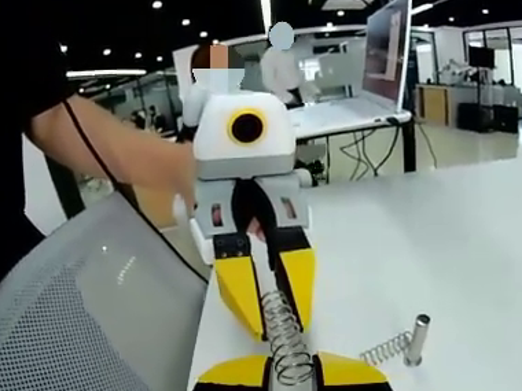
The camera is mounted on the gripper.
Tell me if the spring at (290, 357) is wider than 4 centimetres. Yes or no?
no
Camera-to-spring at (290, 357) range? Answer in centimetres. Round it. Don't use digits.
twelve centimetres
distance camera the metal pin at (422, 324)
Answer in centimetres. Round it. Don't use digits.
nineteen centimetres
